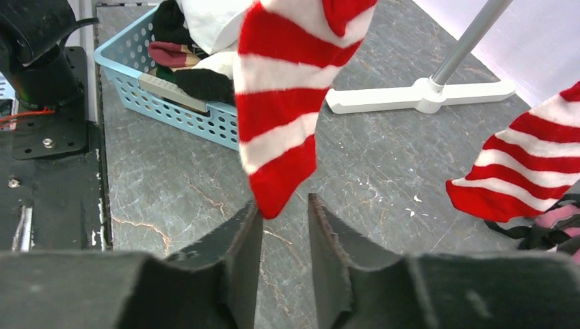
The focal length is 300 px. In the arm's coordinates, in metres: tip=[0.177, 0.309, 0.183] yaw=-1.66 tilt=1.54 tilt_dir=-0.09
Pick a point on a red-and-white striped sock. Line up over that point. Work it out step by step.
Red-and-white striped sock: at (524, 173)
Going straight down, the gripper lands at: (285, 198)
Error right in the picture: about 0.172 m
Error up in the picture: about 0.043 m
Picture right, in the arm's axes = (cos(yaw), sin(yaw)) = (cos(-1.66), sin(-1.66)) = (-0.089, -0.996)
Picture up, in the arm's axes = (-sin(yaw), cos(yaw)) = (0.996, -0.089)
Move = error right * picture right + error up * picture up = 0.172 * (-0.089, -0.996) + 0.043 * (0.996, -0.089) = (0.028, -0.175) m
New position = tip + move = (0.177, 0.309) + (0.028, -0.175) = (0.205, 0.134) m
Length of the move = sqrt(0.028^2 + (-0.175)^2) = 0.177 m
Lined up already (within 0.02 m)? 0.177 >= 0.02, so no
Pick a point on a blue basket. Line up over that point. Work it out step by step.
Blue basket: at (122, 55)
Going straight down, the gripper lands at: (285, 198)
Error right in the picture: about -0.186 m
Error up in the picture: about 0.244 m
Picture right, in the arm's axes = (cos(yaw), sin(yaw)) = (cos(-1.66), sin(-1.66)) = (-0.089, -0.996)
Picture up, in the arm's axes = (-sin(yaw), cos(yaw)) = (0.996, -0.089)
Move = error right * picture right + error up * picture up = -0.186 * (-0.089, -0.996) + 0.244 * (0.996, -0.089) = (0.260, 0.164) m
New position = tip + move = (0.177, 0.309) + (0.260, 0.164) = (0.437, 0.473) m
Length of the move = sqrt(0.260^2 + 0.164^2) = 0.307 m
Lined up already (within 0.02 m)? 0.307 >= 0.02, so no
